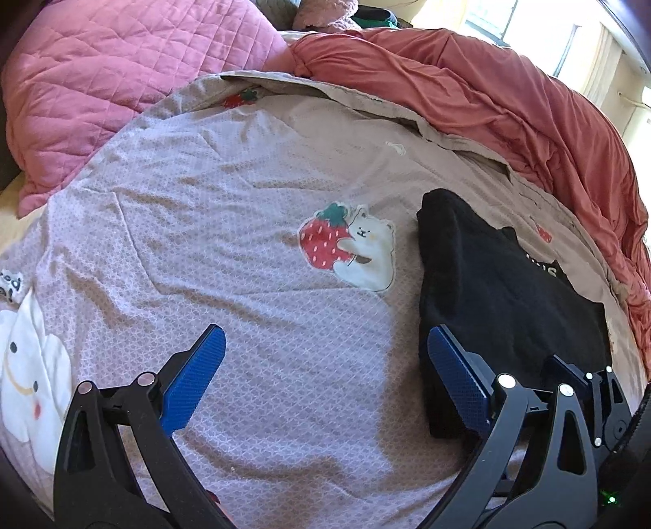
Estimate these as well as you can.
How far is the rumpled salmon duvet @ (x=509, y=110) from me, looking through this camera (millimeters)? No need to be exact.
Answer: 380
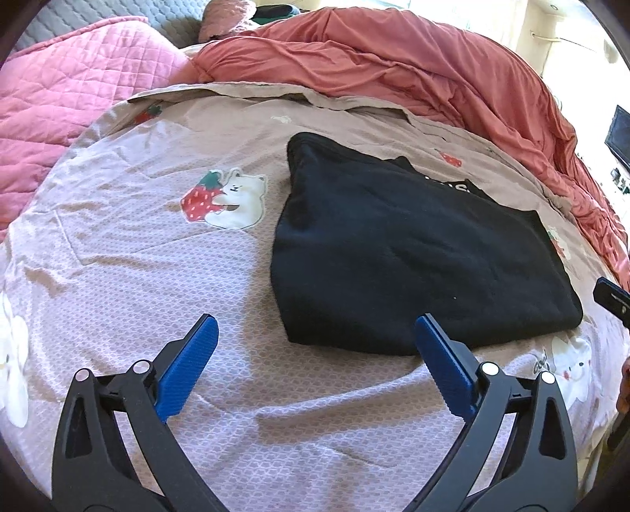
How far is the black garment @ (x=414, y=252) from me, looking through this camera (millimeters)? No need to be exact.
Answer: 169
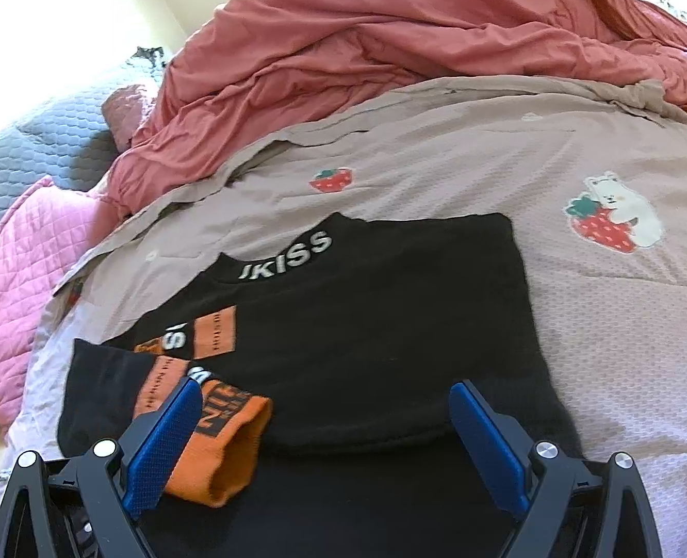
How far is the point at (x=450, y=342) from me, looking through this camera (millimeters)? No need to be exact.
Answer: 176
